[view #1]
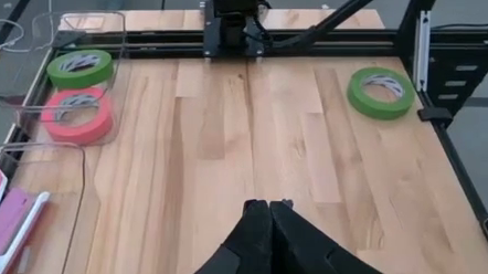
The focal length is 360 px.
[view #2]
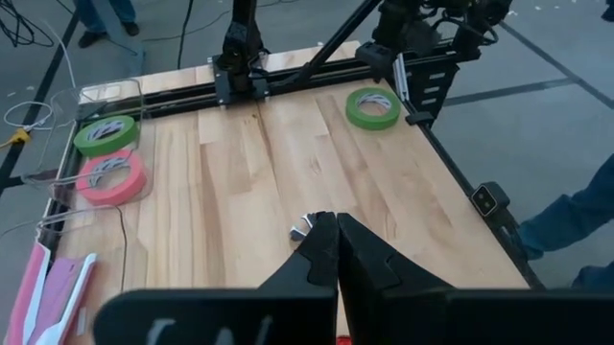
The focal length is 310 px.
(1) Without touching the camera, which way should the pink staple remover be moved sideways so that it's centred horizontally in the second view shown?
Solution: Right.
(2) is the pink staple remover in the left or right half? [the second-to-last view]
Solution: Left.
